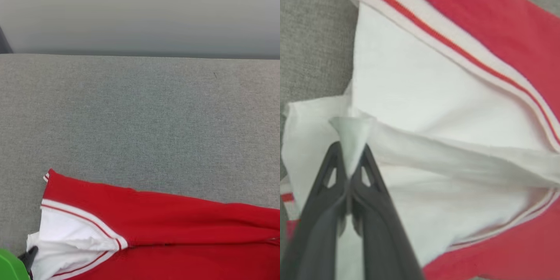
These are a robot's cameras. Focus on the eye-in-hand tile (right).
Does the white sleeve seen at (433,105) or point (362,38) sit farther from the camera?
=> Between the white sleeve seen at (433,105) and point (362,38), the object deeper in the scene is the white sleeve seen at (433,105).
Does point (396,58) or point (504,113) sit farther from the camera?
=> Between point (396,58) and point (504,113), the object deeper in the scene is point (504,113).
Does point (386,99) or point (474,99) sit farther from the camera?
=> Between point (386,99) and point (474,99), the object deeper in the scene is point (474,99).
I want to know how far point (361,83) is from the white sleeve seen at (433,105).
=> A straight line from point (361,83) to the white sleeve seen at (433,105) would be 1.7 inches long.
